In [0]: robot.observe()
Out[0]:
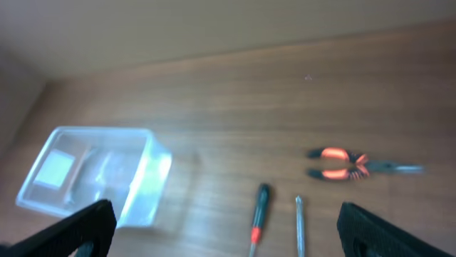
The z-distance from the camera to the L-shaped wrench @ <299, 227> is 37.4cm.
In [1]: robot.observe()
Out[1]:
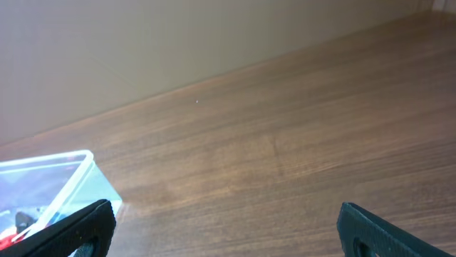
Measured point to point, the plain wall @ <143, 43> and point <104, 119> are 22.6cm apart.
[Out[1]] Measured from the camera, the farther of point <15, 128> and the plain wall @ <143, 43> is point <15, 128>.
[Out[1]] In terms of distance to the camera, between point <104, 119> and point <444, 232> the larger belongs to point <104, 119>.
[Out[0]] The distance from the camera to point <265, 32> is 53.9cm.
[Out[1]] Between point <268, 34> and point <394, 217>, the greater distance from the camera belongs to point <268, 34>.
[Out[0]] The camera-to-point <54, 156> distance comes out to 55.7cm.
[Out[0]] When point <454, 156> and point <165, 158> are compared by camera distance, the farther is point <165, 158>.
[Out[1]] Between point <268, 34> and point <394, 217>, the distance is 47.6cm.
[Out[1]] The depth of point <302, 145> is 33.8cm.
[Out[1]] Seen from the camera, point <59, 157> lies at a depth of 32.2cm.
